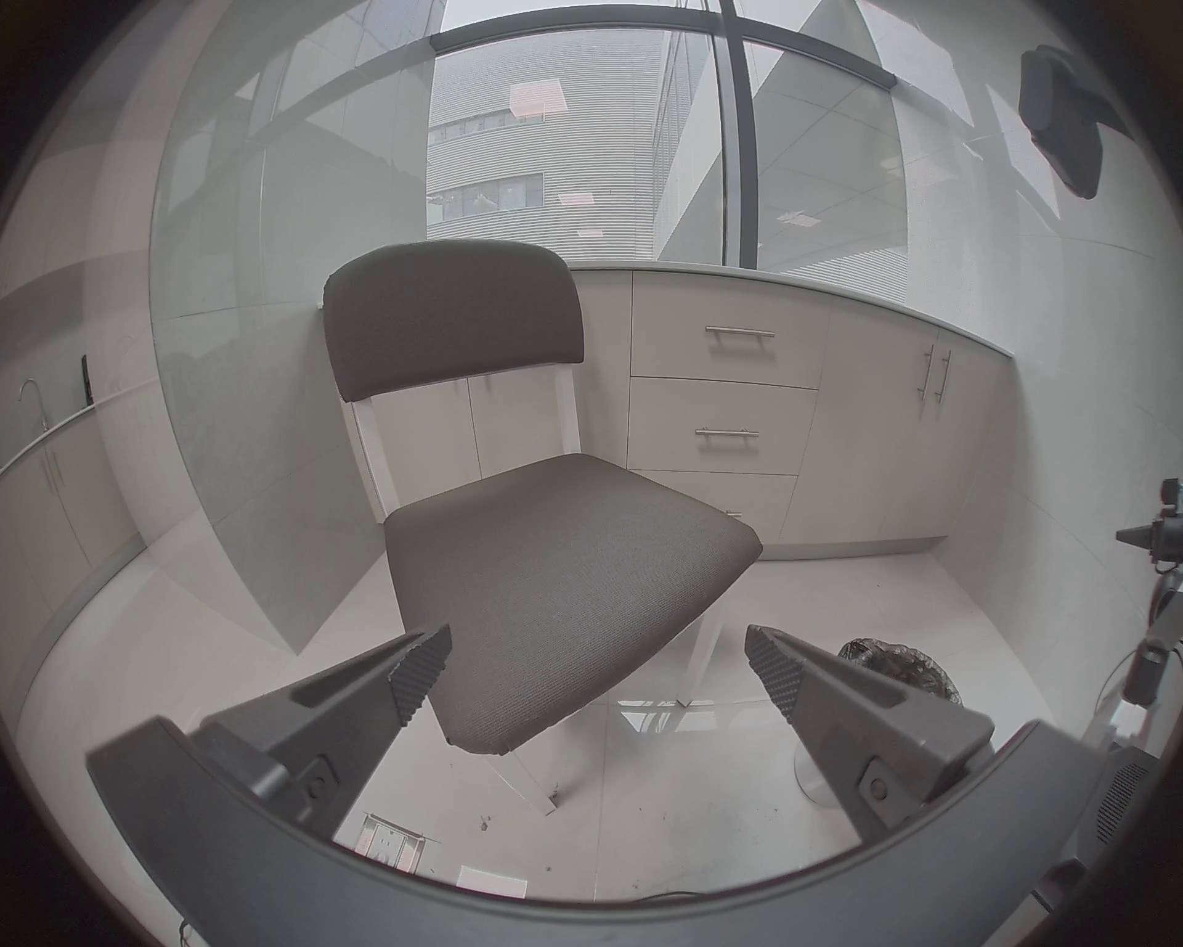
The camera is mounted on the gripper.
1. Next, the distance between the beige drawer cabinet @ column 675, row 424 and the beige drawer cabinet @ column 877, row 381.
About 53.7 centimetres, straight-line.
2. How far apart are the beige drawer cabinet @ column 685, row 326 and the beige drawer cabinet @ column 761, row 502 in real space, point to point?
Looks like 48.9 centimetres.
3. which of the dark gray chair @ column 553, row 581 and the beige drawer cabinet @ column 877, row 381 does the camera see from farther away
The more distant is the beige drawer cabinet.
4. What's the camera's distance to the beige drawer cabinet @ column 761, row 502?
That's 78.8 centimetres.
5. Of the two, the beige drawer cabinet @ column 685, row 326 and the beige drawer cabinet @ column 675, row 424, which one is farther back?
The beige drawer cabinet @ column 675, row 424, by depth.
